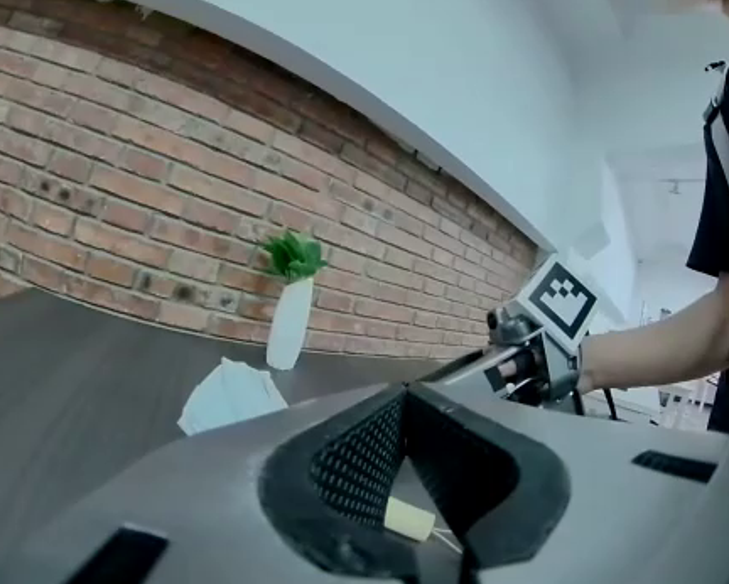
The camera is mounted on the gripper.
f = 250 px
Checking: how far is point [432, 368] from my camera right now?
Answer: 851 mm.
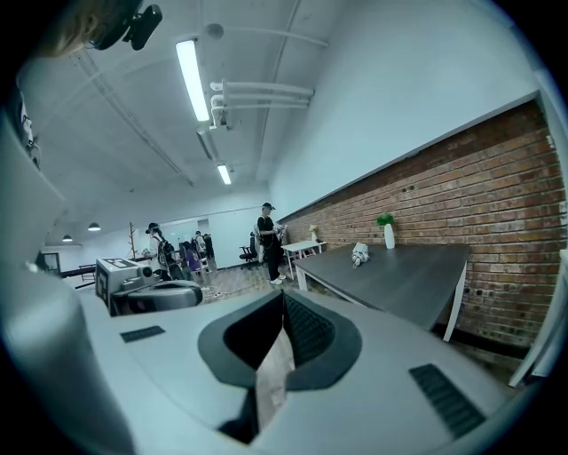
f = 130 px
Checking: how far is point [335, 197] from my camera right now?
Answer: 1776 mm.
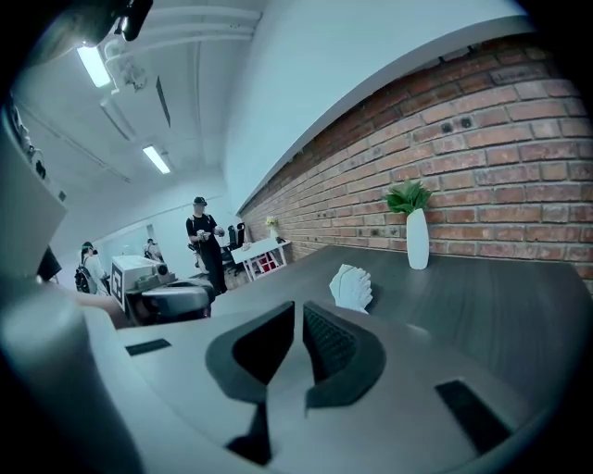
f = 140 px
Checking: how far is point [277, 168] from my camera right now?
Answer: 1110 mm.
